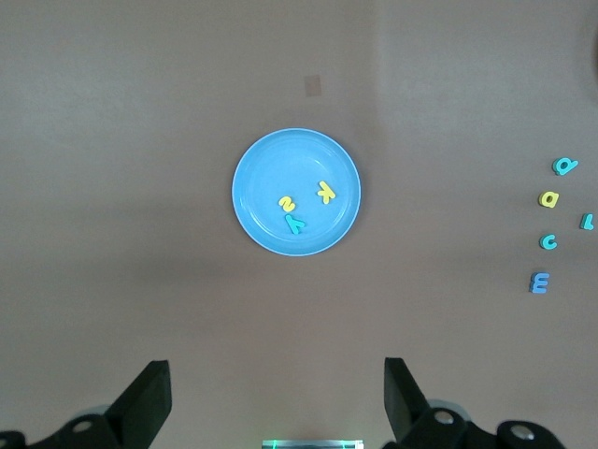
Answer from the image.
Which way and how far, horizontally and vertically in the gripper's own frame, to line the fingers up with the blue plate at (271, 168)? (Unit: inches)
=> Go 1.5 in left and 4.7 in up.
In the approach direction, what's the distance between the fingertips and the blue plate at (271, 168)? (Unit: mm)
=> That'd be 413 mm.
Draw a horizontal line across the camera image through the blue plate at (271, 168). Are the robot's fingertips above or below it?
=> The robot's fingertips appear below the blue plate at (271, 168) in the camera image.
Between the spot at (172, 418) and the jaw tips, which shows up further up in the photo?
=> In the photo, the jaw tips appear further up.
